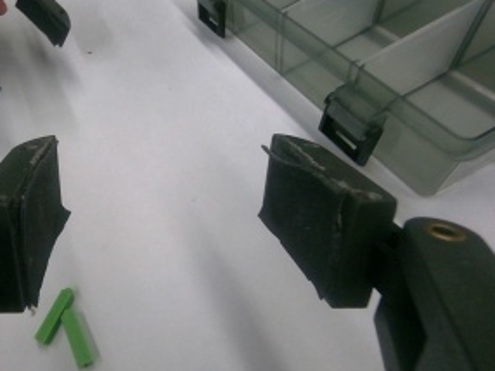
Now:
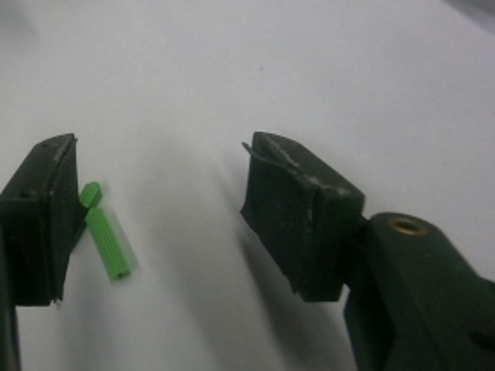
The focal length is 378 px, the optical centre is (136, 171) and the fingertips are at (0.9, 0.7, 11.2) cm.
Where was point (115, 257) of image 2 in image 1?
[82, 350]
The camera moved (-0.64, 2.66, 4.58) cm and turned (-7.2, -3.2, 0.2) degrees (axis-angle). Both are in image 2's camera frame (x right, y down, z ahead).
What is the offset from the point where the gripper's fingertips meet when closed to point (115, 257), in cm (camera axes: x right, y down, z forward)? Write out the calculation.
Match in image 1: (82, 350)
Lens distortion: small
Without the rotation = (82, 350) rotated by (7.2, 3.2, -0.2) degrees = (106, 294)
Disparity in y = 294 - 257 = 37 px
Pixels from centre = 294 - 171 = 123 px
Depth = (focal length * move down - pixels from centre * move ahead) / disparity = (378 * 2.66 - 123 * 4.58) / 37 = (1005.48 - 563.34) / 37 = 442.14 / 37 = 11.9 cm
Right of the camera = (x - centre x) * depth / focal length = (115 - 136) * 11.9 / 378 = -0.7 cm
Down from the camera = (y - centre y) * depth / focal length = (257 - 171) * 11.9 / 378 = 2.7 cm
Offset = (right, down, depth) - fingertips = (-0.7, 2.7, 11.9) - (0.9, 0.7, 11.2) = (-1.6, 2.0, 0.7) cm
Is that point where the fingertips would close? no
